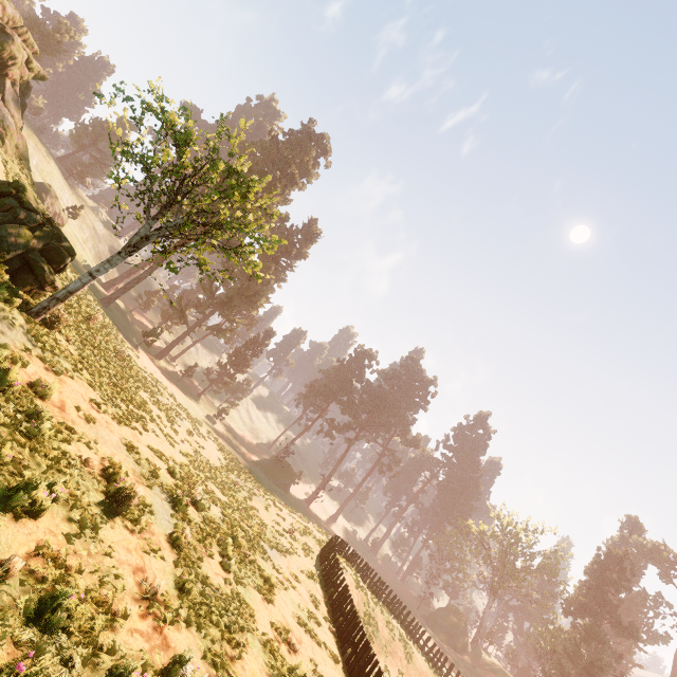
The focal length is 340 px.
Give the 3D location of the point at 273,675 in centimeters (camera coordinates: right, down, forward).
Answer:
(-143, 742, 746)

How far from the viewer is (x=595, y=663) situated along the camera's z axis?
41.1 meters

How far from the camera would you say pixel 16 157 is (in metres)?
22.2

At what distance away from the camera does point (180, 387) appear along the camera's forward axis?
47.3 metres

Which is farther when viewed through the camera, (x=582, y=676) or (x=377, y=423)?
(x=377, y=423)

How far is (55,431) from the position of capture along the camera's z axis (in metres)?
8.00

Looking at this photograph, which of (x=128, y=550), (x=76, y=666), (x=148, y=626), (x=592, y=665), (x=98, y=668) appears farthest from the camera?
(x=592, y=665)

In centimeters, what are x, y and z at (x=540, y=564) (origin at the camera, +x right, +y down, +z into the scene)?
(3217, 3605, 5403)

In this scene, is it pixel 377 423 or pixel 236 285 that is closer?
pixel 236 285

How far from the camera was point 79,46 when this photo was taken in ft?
259

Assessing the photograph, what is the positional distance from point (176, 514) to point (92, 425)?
3.62 m

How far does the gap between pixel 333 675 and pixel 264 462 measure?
42.3 meters

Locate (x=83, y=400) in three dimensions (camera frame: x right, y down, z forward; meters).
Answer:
(-8.10, 1.96, 10.73)

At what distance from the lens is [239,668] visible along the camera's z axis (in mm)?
6652

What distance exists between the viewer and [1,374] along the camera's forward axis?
7500mm

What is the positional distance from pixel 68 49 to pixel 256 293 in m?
83.2

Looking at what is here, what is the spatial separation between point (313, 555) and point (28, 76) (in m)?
37.0

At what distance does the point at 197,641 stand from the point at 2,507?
13.3 feet

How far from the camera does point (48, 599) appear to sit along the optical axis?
14.2 feet

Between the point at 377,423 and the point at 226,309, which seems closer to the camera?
the point at 226,309

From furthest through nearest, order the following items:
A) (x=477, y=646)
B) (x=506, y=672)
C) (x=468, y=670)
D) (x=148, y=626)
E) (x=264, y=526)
(x=477, y=646)
(x=506, y=672)
(x=468, y=670)
(x=264, y=526)
(x=148, y=626)

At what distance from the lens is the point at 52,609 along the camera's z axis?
448cm

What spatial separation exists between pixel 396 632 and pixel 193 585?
28.0 metres
